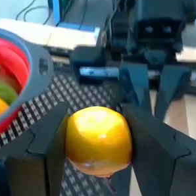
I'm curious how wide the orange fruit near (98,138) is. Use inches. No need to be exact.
~1 in
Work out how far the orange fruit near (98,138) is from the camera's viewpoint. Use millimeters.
~84 mm
